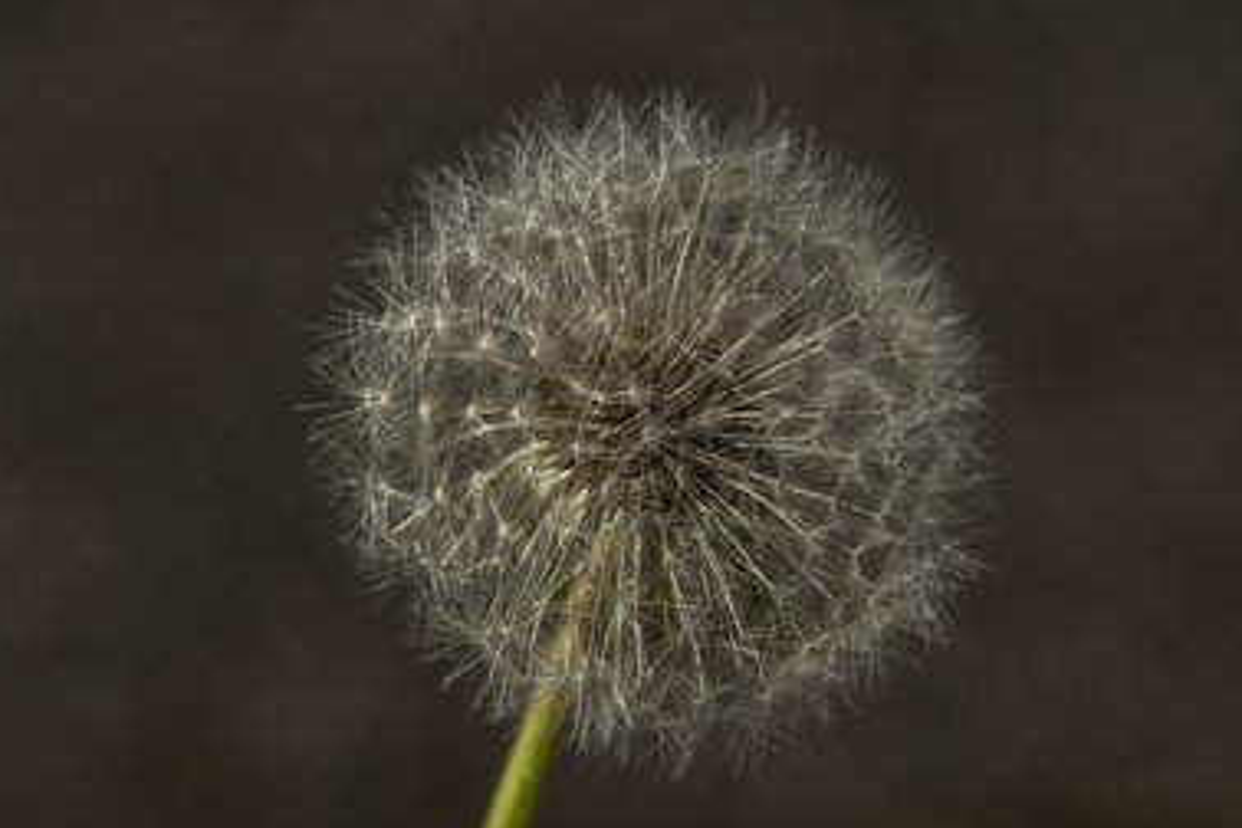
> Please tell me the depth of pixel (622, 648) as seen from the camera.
22.1 centimetres.
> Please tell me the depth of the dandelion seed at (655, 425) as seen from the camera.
22.3 centimetres.
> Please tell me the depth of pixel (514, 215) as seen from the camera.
23.8 centimetres.
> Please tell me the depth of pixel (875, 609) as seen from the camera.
22.5 centimetres.
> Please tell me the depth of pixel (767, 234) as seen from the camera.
23.5 centimetres.
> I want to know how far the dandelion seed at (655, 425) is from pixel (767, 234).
1.9 centimetres.
